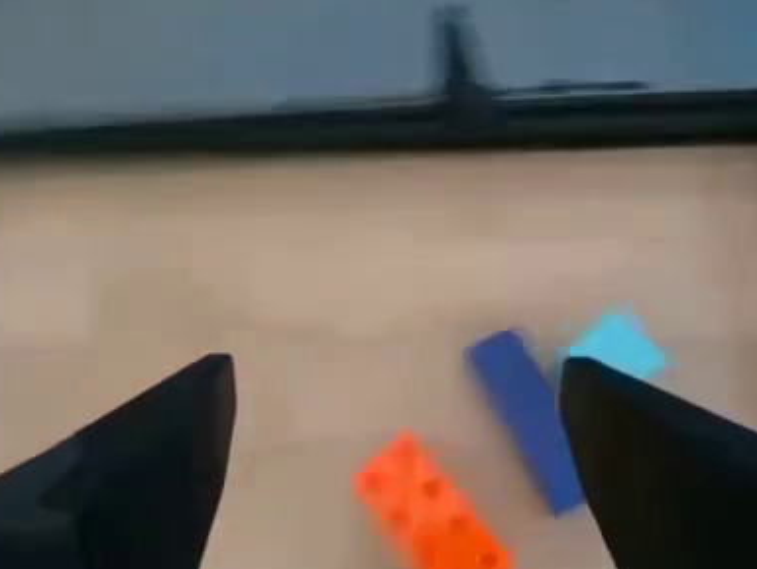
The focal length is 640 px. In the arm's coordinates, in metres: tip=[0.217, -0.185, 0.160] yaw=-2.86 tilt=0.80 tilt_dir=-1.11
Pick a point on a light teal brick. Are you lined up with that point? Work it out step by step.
Light teal brick: pixel (616, 343)
Going straight down, the gripper lands at: (443, 480)
Gap right in the picture ≈ 0.074 m
Gap up in the picture ≈ 0.054 m
Picture right, in the arm's axes = (cos(yaw), sin(yaw)) = (cos(-2.86), sin(-2.86)) = (-0.961, -0.278)
Picture up, in the arm's axes = (-sin(yaw), cos(yaw)) = (0.278, -0.961)
Move = gap right × picture right + gap up × picture up = 0.074 × (-0.961, -0.278) + 0.054 × (0.278, -0.961) = (-0.056, -0.072) m
New position = tip + move = (0.217, -0.185) + (-0.056, -0.072) = (0.161, -0.257) m
Distance to move = √((-0.056)² + (-0.072)²) = 0.091 m
Lined up (within 0.02 m)? 0.091 ≥ 0.02, so no
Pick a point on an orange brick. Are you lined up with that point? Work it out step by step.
Orange brick: pixel (437, 520)
Going straight down, the gripper lands at: (443, 480)
Gap right in the picture ≈ -0.003 m
Gap up in the picture ≈ -0.015 m
Picture right, in the arm's axes = (cos(yaw), sin(yaw)) = (cos(-2.86), sin(-2.86)) = (-0.961, -0.278)
Picture up, in the arm's axes = (-sin(yaw), cos(yaw)) = (0.278, -0.961)
Move = gap right × picture right + gap up × picture up = -0.003 × (-0.961, -0.278) + (-0.015) × (0.278, -0.961) = (-0.001, 0.015) m
New position = tip + move = (0.217, -0.185) + (-0.001, 0.015) = (0.216, -0.170) m
Distance to move = √((-0.001)² + 0.015²) = 0.015 m
Lined up (within 0.02 m)? 0.015 < 0.02, so yes
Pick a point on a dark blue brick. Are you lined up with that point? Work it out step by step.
Dark blue brick: pixel (527, 418)
Going straight down, the gripper lands at: (443, 480)
Gap right in the picture ≈ 0.035 m
Gap up in the picture ≈ 0.023 m
Picture right, in the arm's axes = (cos(yaw), sin(yaw)) = (cos(-2.86), sin(-2.86)) = (-0.961, -0.278)
Picture up, in the arm's axes = (-sin(yaw), cos(yaw)) = (0.278, -0.961)
Move = gap right × picture right + gap up × picture up = 0.035 × (-0.961, -0.278) + 0.023 × (0.278, -0.961) = (-0.027, -0.032) m
New position = tip + move = (0.217, -0.185) + (-0.027, -0.032) = (0.190, -0.217) m
Distance to move = √((-0.027)² + (-0.032)²) = 0.042 m
Lined up (within 0.02 m)? 0.042 ≥ 0.02, so no
